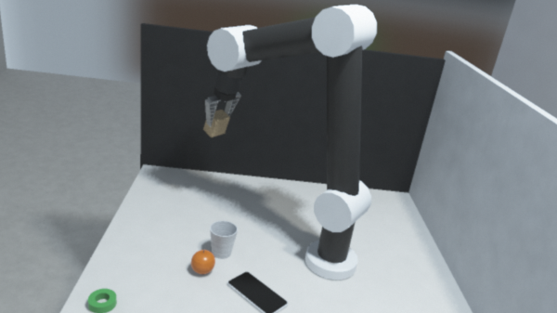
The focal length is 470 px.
**Depth of the phone near (257, 293) from the viewer?**
Approximately 1.174 meters

**the cup near (223, 242) further than 1 meter from cam
(Y/N)**
Y

**Please report the distance between the lens and the spot at pixel (342, 29).**
Approximately 1.051 meters

**Which is nearer to the camera, would you say: the spot at pixel (405, 206) or the spot at pixel (342, 51)?**
The spot at pixel (342, 51)

**From this vantage point, how far off is the spot at pixel (229, 303)?**
Approximately 1.144 meters

**What's the depth to the spot at pixel (260, 293)?**
Approximately 1.178 meters

